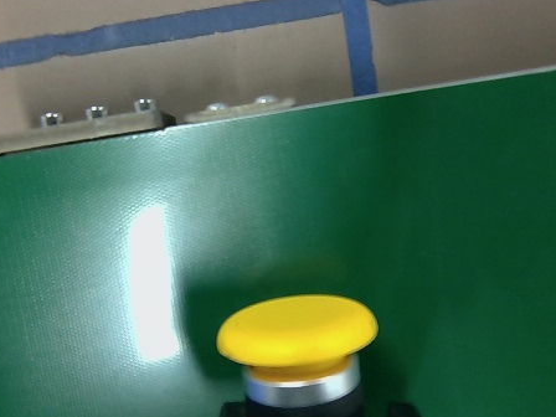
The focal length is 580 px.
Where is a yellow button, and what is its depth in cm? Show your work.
Pixel: (294, 335)
Opposite edges: (219, 347), (376, 325)
Size in pixels = √((376 − 219)² + (347 − 325)²) = 159 px
Physical size ≈ 4.2 cm
Depth = focal length × physical size / size in pixels = 580 × 4.2 / 159 = 15.3 cm
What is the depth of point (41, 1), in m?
0.232
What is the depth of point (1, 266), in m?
0.174
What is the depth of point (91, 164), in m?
0.169
